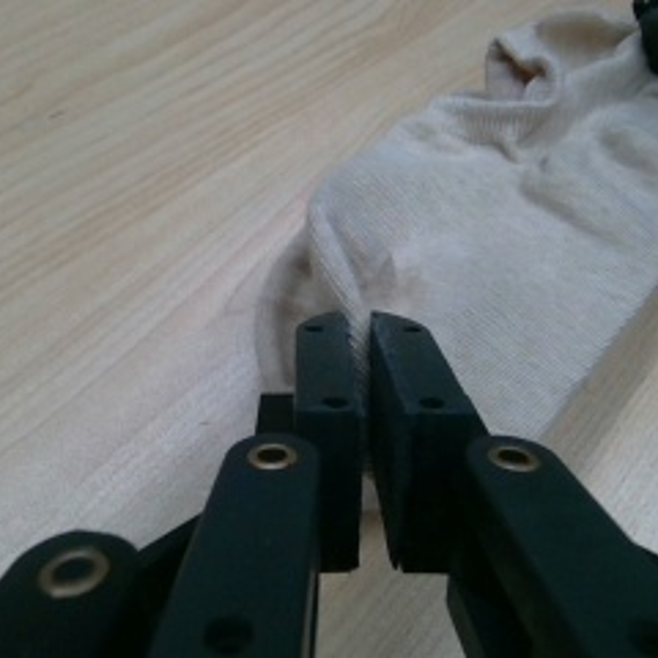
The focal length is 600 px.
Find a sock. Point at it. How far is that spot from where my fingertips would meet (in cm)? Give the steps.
Where the fingertips would meet: at (353, 363), depth ≈ 11.2 cm
Sock: at (494, 226), depth ≈ 15.3 cm
Forward = object depth − fingertip depth = 15.3 − 11.2 = 4.1 cm
Right of the fingertips ≈ 4.1 cm
Down from the fingertips ≈ -3.3 cm
Straight-line distance = √(forward² + right² + down²) = √(4.1² + 4.1² + (-3.3)²) = 6.7 cm
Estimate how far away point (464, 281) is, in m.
0.137
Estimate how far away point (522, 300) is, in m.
0.135
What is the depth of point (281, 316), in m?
0.156
